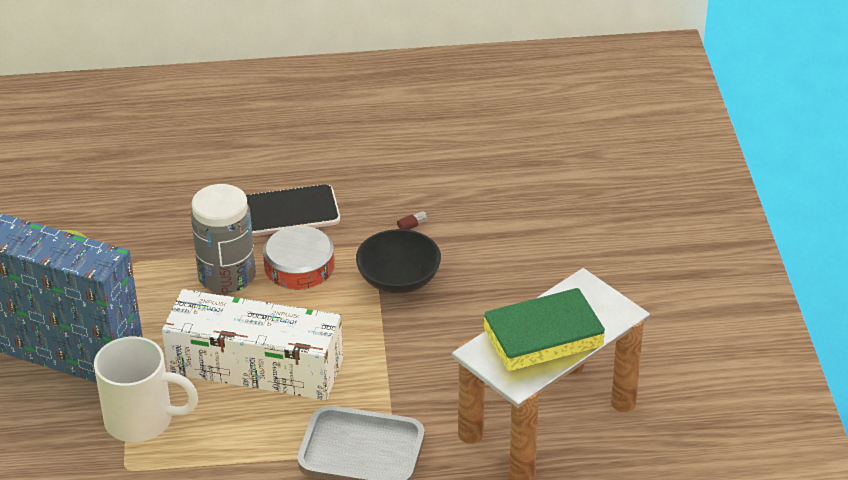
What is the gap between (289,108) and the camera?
2.527 meters

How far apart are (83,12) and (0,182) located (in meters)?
0.275

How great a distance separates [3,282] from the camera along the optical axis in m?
2.091

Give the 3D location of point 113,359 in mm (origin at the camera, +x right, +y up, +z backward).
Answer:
(-342, -132, -2076)

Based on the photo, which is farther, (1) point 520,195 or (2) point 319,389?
(1) point 520,195

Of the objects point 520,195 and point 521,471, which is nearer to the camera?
point 521,471

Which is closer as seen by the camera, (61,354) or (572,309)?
(572,309)

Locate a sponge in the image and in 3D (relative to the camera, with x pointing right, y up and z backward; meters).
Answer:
[543, 329], at (0.125, -0.094, -1.975)

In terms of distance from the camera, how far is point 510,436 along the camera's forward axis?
6.529ft

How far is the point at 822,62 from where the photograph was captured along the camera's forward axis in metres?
3.731

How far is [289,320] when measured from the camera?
2113mm

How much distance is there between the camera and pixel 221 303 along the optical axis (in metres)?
2.135

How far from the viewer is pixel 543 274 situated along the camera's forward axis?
227.3 centimetres

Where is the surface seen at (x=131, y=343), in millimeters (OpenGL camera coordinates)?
(-322, -114, -2072)

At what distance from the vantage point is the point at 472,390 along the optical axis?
201.2 centimetres

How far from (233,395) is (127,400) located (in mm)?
142

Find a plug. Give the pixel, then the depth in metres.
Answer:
(411,221), 2.332 metres

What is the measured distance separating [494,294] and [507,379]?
0.303 m

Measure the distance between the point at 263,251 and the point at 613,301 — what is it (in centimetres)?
45.6
